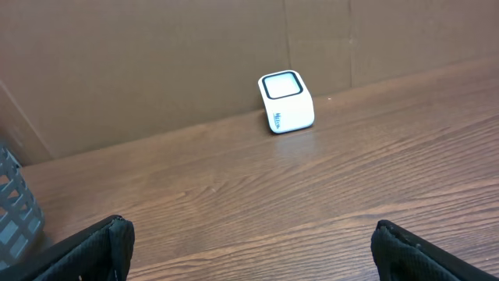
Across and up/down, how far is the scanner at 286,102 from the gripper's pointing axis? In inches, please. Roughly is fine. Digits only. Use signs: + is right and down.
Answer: (3, 3)
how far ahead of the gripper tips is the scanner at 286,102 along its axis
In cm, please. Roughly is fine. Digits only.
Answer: 39
